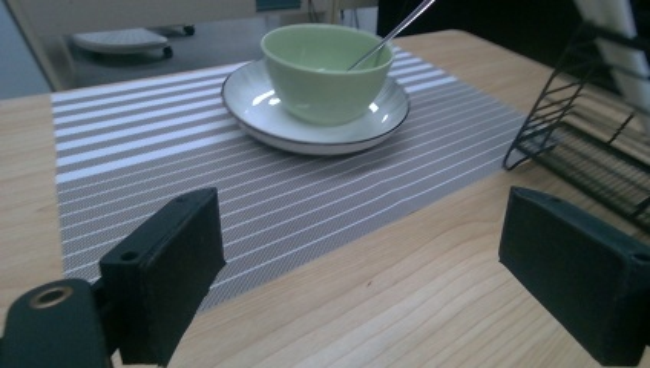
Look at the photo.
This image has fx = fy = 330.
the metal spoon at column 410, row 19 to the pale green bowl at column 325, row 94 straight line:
123 millimeters
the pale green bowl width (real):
99 millimeters
